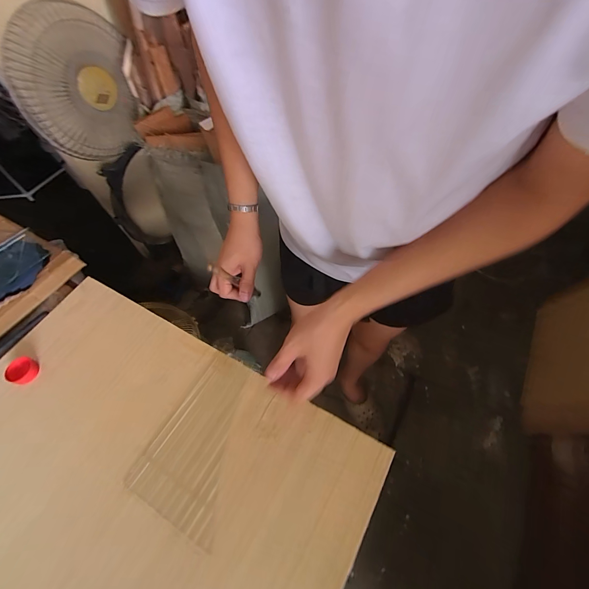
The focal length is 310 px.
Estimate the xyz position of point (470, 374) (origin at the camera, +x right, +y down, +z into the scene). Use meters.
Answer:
(0.639, 0.289, 1.132)

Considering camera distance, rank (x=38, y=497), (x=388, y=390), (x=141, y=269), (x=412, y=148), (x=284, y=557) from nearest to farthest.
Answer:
1. (x=412, y=148)
2. (x=284, y=557)
3. (x=38, y=497)
4. (x=388, y=390)
5. (x=141, y=269)

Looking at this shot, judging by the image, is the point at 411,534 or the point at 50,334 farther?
the point at 411,534

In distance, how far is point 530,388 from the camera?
1.034 metres

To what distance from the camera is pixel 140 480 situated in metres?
0.402

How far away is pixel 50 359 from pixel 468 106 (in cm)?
63.4

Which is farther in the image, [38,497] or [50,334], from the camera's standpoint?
[50,334]

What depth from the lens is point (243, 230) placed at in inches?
18.11

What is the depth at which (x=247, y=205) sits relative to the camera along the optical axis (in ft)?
1.485

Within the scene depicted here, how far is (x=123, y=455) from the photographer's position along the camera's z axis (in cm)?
42.4

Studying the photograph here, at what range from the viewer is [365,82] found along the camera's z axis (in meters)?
0.184

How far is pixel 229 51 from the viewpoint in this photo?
21.3 centimetres

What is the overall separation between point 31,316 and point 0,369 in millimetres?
100

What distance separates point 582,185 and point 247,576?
50.2 cm

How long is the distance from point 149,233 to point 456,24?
60.69 inches

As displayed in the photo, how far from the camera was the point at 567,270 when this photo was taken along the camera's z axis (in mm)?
1087

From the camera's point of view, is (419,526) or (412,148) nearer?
(412,148)

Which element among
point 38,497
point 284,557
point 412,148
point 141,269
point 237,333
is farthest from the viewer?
point 141,269

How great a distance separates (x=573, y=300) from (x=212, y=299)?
4.341ft

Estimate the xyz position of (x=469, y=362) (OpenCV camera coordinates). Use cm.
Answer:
(64.8, 25.0, 115.2)

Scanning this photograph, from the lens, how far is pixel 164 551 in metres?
0.364

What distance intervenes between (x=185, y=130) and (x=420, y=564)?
1511 millimetres

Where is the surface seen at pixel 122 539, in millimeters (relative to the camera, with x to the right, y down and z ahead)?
(-208, 295, 375)
